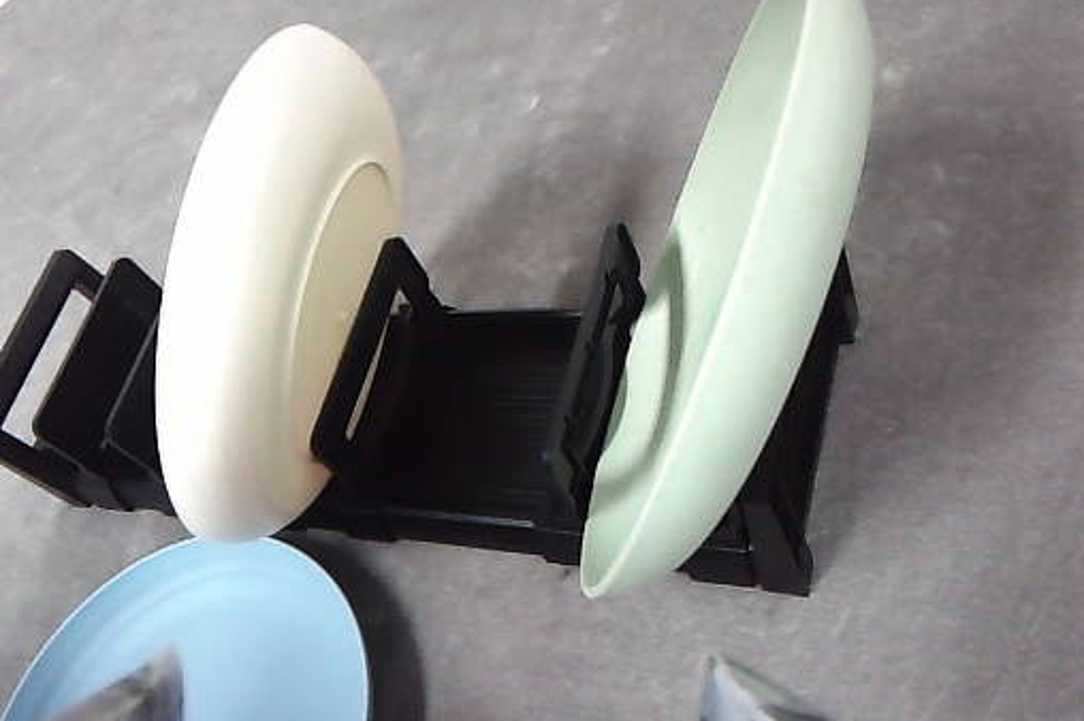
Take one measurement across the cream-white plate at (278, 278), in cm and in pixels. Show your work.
Real size ≈ 18.0 cm
Opposite edges: (201, 537), (338, 39)
Size in the image = sqrt((338 - 201)^2 + (537 - 39)^2) = 517 px
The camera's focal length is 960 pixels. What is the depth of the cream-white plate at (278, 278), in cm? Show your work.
Depth = focal length * real size / size in the image = 960 * 18.0 / 517 = 33.4 cm
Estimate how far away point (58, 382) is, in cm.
47.1
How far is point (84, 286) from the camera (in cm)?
53.4
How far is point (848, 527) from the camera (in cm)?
34.2
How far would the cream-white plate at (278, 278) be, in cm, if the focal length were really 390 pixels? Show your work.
Depth = focal length * real size / size in the image = 390 * 18.0 / 517 = 13.6 cm
